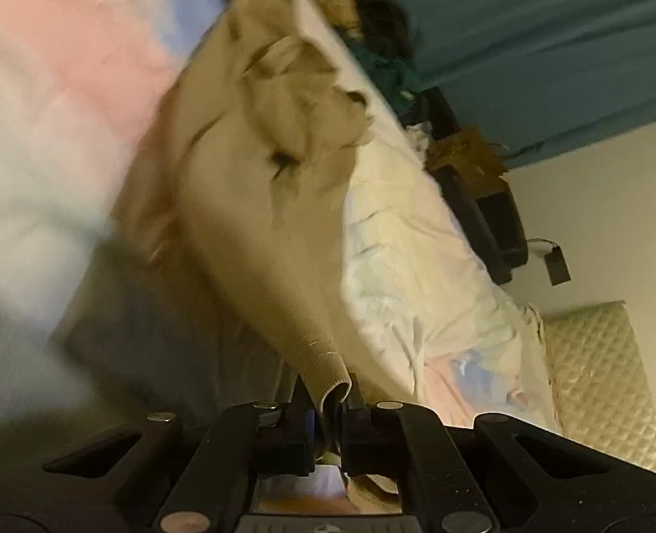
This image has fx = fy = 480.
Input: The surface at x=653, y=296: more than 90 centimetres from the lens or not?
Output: Yep
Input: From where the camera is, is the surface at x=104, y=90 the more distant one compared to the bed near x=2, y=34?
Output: Yep
